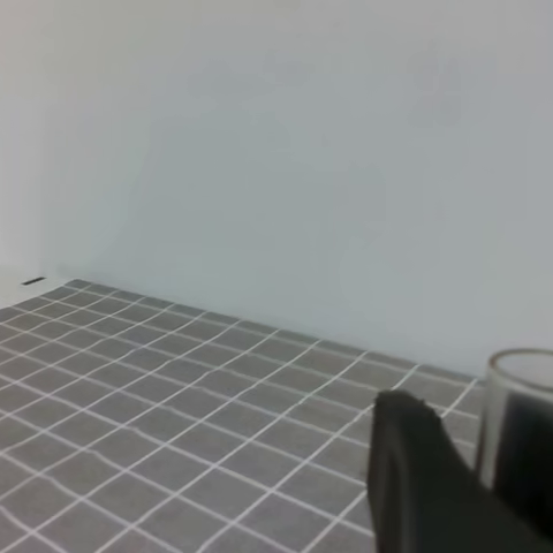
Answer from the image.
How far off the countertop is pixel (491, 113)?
20.2 cm

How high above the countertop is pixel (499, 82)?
22.3 cm

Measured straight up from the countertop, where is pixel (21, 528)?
0.0 cm

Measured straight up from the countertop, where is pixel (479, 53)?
24.3 cm

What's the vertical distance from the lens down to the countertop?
26.3 cm

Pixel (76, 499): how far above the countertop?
0.0 cm

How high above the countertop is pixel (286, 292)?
3.8 cm

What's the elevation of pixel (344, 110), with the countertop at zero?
20.6 cm

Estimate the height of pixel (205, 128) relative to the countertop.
19.4 cm

